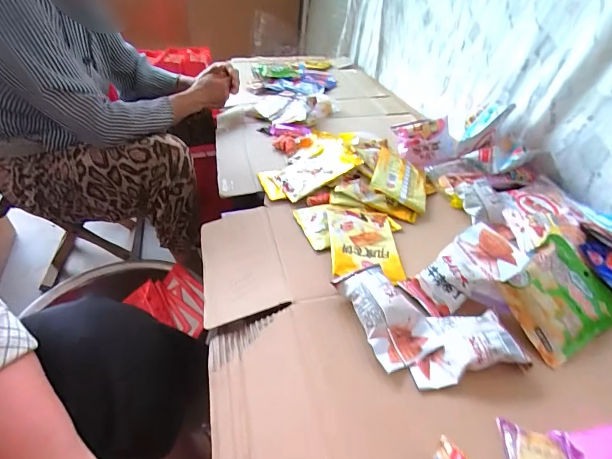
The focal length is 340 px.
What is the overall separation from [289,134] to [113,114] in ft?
1.231

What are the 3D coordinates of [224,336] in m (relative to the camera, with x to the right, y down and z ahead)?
(-0.102, 0.133, 0.428)

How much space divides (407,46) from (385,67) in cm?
15.1

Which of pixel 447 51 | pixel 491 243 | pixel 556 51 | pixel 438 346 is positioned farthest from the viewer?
pixel 447 51

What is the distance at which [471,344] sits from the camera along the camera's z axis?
1.206 ft

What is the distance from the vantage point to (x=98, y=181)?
2.598 ft

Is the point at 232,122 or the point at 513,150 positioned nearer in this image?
the point at 513,150

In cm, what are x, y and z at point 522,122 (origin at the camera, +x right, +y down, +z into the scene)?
(42.7, -21.0, 67.9)

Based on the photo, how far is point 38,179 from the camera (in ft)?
2.593

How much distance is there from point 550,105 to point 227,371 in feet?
2.225

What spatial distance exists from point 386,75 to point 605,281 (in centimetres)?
95.4

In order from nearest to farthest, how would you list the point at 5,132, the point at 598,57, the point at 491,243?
the point at 491,243 < the point at 598,57 < the point at 5,132

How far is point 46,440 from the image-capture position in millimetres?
269

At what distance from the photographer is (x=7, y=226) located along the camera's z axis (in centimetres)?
120.1

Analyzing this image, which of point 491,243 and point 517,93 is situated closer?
point 491,243

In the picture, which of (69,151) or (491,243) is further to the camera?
(69,151)

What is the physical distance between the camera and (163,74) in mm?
1001

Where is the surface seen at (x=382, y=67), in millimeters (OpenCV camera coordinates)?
(270, -575, 1223)

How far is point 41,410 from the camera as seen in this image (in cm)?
28.4

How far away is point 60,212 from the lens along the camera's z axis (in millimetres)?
846

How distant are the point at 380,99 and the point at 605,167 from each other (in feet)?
2.124

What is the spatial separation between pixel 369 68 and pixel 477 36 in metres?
0.574

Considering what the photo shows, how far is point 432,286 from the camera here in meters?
0.429
